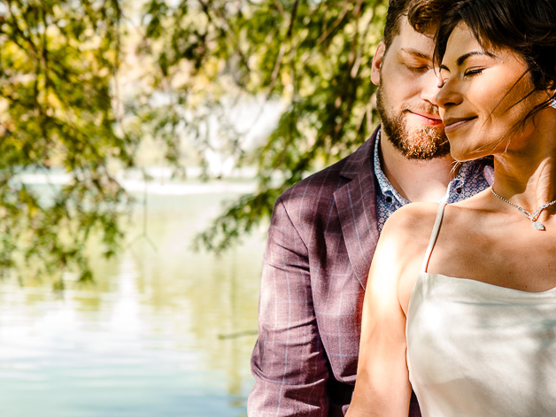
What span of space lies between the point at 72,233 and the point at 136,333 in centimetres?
976

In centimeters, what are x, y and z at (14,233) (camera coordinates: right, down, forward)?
(-215, 20, 732)

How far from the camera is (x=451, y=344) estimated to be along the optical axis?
1.31 m

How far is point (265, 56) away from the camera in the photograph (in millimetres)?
6572

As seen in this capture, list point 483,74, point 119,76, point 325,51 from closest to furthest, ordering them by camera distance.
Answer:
point 483,74, point 325,51, point 119,76

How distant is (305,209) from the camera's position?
1696mm

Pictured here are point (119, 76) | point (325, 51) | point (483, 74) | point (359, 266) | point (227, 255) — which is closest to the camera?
point (483, 74)

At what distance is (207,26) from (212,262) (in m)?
19.9

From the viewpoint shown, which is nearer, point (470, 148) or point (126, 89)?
point (470, 148)

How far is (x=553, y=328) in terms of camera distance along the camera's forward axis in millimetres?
1281

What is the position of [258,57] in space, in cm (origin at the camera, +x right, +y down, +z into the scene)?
(-16, -111, 682)

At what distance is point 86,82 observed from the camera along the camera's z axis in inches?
292

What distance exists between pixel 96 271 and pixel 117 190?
1710cm

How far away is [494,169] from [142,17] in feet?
16.5

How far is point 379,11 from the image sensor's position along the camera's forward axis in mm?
6397

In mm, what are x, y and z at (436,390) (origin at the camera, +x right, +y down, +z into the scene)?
(225, 261, 1338)

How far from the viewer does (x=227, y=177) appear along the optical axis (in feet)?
20.6

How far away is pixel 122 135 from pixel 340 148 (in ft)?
8.29

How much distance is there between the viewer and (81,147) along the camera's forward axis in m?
7.28

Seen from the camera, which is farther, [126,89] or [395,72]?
[126,89]

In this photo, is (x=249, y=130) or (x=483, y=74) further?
(x=249, y=130)

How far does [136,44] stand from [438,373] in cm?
561

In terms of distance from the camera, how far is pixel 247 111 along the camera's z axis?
6.60 metres
